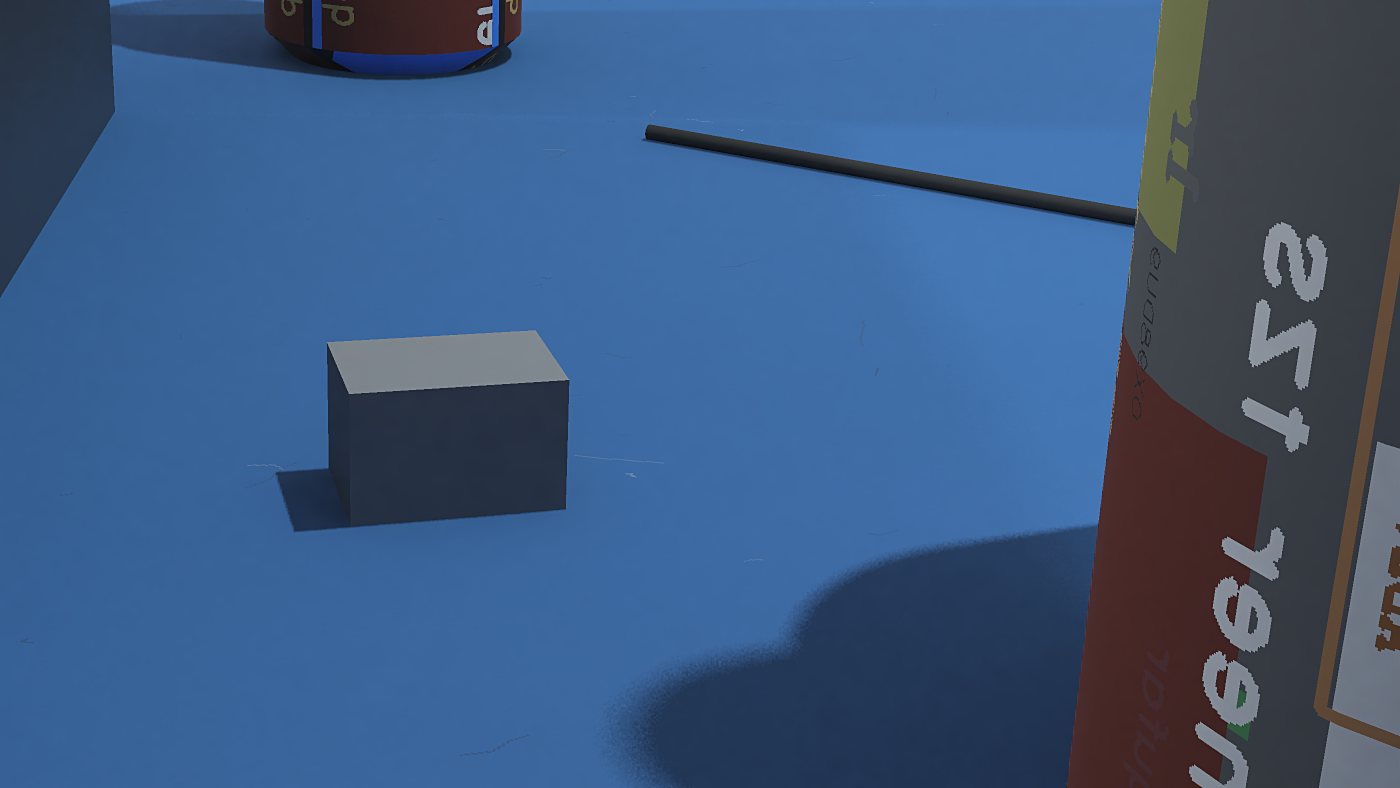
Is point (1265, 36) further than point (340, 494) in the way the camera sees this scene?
No

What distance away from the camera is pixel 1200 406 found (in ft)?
0.563

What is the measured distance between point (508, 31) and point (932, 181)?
129 millimetres

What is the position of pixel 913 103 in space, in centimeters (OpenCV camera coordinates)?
(4.9, -6.7, 51.2)

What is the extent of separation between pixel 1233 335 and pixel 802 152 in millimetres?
293

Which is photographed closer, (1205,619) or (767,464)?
(1205,619)

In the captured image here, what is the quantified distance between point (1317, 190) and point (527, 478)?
150mm

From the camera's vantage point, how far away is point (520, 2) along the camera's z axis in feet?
1.740

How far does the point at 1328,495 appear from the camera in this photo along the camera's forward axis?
161 mm

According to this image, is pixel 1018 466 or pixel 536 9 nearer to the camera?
pixel 1018 466

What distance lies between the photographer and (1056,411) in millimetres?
334

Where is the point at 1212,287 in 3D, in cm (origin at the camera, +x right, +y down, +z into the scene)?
(3.9, -0.8, 16.9)

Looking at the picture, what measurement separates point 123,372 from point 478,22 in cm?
20.3

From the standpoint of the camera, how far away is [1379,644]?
0.160 m

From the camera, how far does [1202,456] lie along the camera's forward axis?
0.172 meters

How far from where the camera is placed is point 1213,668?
174mm

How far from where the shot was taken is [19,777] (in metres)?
0.225
